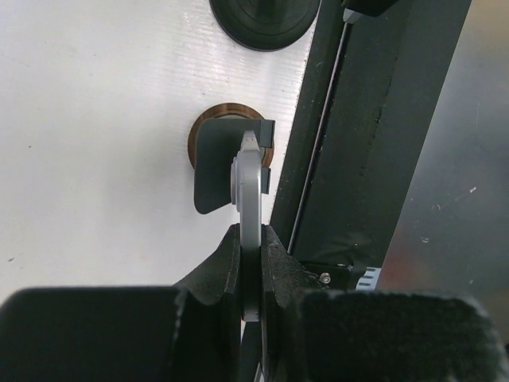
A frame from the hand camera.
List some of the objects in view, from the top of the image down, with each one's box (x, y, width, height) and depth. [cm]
1. black round base: [210, 0, 110, 51]; 30.0 cm
2. black metal frame: [271, 0, 200, 267]; 36.2 cm
3. brown round disc: [188, 103, 86, 65]; 32.5 cm

